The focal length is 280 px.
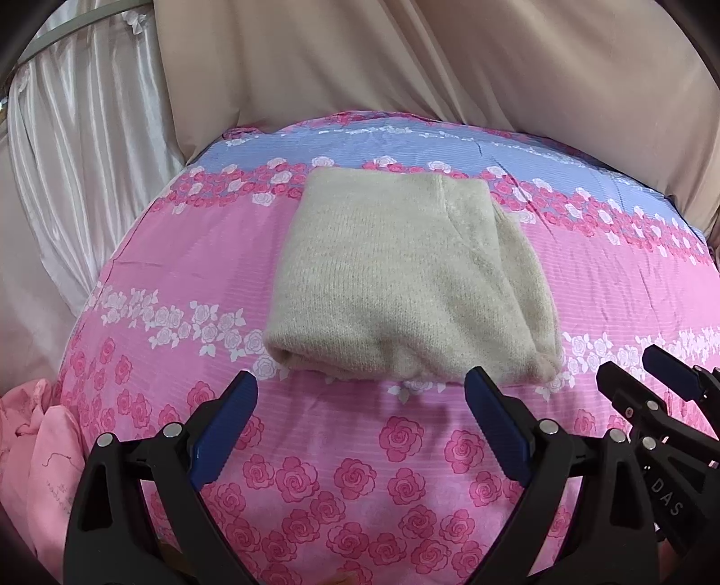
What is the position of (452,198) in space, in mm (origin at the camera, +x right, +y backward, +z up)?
(99, -260, 99)

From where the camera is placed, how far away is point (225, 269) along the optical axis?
305mm

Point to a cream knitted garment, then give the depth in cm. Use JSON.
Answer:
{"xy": [405, 279], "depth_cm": 18.6}

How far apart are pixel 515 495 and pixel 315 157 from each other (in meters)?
0.524

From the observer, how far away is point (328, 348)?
178 millimetres

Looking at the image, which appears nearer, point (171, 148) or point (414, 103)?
point (171, 148)

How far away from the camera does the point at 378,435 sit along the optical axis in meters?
0.201

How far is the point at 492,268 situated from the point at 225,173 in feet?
1.522

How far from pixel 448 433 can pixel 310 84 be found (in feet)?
2.124

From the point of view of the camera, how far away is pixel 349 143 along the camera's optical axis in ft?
1.467

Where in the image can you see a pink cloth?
(32, 450)

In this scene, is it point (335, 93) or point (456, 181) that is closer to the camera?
point (456, 181)

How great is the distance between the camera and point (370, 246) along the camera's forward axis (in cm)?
20.7

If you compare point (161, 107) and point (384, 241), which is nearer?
point (384, 241)

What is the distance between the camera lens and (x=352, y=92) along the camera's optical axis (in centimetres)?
48.8

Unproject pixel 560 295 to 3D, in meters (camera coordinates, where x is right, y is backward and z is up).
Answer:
(0.233, -0.255, -0.001)

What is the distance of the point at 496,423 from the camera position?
81 mm

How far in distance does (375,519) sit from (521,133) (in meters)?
0.754

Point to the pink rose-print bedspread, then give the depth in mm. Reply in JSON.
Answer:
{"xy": [180, 270], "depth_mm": 310}

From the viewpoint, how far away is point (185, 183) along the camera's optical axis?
17.02 inches
